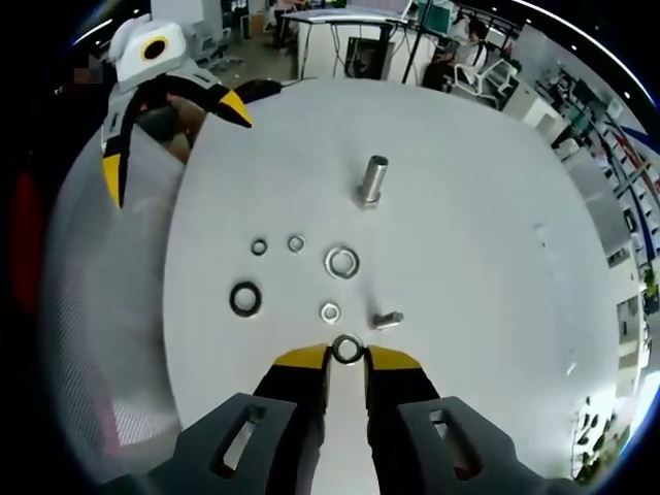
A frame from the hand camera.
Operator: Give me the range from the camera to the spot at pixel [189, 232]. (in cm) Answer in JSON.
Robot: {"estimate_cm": 22.1}
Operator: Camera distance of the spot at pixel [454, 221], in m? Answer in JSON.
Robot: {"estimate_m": 0.258}
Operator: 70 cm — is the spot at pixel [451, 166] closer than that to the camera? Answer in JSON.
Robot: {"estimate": true}
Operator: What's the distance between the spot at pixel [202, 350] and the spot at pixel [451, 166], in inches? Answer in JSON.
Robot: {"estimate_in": 16.5}
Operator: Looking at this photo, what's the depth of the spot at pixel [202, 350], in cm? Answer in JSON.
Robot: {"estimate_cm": 17.3}
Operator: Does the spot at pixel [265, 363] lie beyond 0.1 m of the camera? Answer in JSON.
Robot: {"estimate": true}
